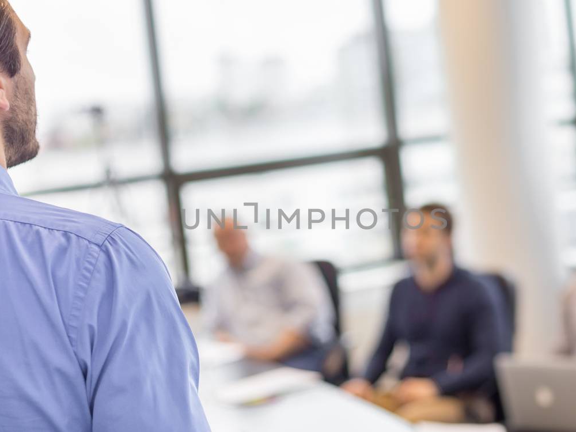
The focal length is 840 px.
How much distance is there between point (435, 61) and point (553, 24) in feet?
3.06

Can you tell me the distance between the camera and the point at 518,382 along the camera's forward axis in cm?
267

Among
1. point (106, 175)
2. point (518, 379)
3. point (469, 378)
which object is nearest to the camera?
point (518, 379)

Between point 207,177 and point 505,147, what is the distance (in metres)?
1.90

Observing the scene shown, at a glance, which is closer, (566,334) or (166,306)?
(166,306)

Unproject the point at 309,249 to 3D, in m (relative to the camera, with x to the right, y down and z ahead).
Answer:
(0.15, 0.23, 5.72)

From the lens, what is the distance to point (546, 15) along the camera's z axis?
597 centimetres

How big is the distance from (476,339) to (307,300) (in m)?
0.93

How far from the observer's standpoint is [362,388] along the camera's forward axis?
3327 mm

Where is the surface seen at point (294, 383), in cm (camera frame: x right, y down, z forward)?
(2, 54, 273)

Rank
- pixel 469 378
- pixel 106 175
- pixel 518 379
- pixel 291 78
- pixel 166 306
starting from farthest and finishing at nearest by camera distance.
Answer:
pixel 291 78, pixel 106 175, pixel 469 378, pixel 518 379, pixel 166 306

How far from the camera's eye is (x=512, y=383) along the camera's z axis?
106 inches

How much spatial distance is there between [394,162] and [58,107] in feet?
7.35

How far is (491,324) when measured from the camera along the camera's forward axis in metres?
3.25

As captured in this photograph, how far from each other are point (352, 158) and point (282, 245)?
2.48ft

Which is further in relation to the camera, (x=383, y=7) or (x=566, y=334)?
(x=383, y=7)

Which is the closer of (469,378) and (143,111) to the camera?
(469,378)

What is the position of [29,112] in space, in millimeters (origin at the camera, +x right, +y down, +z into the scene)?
(-286, -114, 941)

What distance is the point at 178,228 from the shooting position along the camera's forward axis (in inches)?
210

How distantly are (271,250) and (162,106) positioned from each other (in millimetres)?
1128

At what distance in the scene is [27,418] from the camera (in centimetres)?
82

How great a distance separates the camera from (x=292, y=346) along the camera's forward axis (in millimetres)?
3911

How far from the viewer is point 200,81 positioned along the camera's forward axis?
540cm
